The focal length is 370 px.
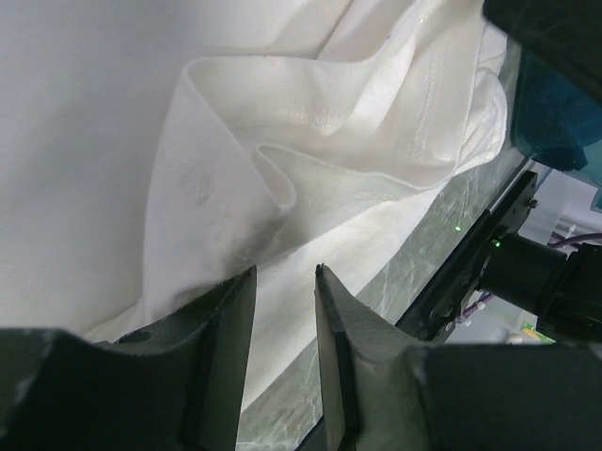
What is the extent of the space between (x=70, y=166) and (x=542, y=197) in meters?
0.524

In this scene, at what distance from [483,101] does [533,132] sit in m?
0.143

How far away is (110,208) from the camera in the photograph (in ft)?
0.348

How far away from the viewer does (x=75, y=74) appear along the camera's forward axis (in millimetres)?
88

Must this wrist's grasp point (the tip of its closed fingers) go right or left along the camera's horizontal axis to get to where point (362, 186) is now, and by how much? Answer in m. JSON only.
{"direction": "right", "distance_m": 0.033}

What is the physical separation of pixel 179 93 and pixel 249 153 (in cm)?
2.8

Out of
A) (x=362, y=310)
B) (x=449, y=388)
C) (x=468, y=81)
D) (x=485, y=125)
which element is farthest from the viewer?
(x=485, y=125)

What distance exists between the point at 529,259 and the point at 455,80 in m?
0.236

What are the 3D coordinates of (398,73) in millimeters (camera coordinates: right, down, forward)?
(38, -60, 141)

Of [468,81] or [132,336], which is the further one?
[468,81]

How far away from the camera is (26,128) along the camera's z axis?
86 mm

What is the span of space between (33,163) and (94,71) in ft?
0.088

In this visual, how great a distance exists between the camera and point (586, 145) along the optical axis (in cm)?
25.6

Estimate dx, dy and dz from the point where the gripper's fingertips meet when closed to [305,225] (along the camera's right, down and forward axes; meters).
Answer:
(0.008, -0.018, 0.004)

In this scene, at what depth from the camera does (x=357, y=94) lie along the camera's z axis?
0.447 feet

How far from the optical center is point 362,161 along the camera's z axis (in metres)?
0.155

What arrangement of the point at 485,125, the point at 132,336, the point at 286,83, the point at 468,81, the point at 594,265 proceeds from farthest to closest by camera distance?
the point at 594,265, the point at 485,125, the point at 468,81, the point at 286,83, the point at 132,336

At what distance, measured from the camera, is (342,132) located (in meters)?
0.143

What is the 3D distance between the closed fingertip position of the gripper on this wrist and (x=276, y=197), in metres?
0.037

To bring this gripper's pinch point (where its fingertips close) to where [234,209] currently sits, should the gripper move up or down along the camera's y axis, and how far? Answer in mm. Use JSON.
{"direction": "up", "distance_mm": 24}

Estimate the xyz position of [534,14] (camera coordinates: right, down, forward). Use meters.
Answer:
(0.069, -0.062, 0.106)

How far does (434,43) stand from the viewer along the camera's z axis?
148 millimetres

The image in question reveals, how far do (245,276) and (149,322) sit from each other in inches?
1.34

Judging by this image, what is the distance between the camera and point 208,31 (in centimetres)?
10.5

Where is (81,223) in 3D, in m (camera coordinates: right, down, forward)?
(-0.061, -0.001, 0.102)

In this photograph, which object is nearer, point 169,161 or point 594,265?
point 169,161

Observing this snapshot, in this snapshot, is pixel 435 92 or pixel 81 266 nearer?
pixel 81 266
